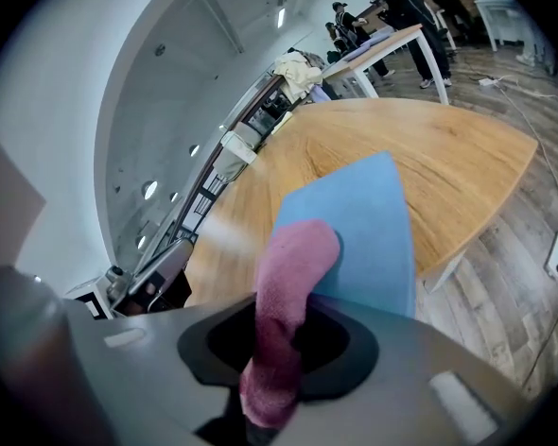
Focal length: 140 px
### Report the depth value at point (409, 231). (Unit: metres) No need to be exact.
approximately 0.07m

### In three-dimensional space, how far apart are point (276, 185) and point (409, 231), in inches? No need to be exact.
approximately 10in

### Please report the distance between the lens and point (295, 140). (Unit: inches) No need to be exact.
approximately 14in

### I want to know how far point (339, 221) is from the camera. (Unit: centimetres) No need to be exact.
approximately 12cm

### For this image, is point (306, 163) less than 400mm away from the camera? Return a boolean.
true

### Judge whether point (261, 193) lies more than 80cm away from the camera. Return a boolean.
false

